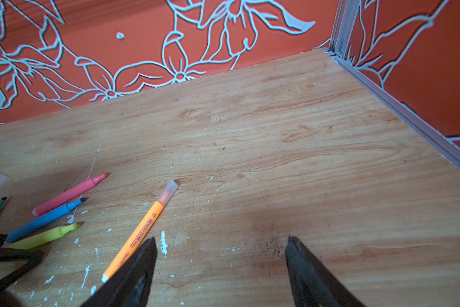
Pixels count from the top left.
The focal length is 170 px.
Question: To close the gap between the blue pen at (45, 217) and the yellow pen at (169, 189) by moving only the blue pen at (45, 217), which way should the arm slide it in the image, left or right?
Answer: Right.

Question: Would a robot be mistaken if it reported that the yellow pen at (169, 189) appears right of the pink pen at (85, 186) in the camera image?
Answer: No.

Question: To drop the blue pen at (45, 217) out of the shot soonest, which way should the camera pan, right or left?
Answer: Right.

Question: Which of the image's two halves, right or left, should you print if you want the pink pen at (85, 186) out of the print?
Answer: Right.

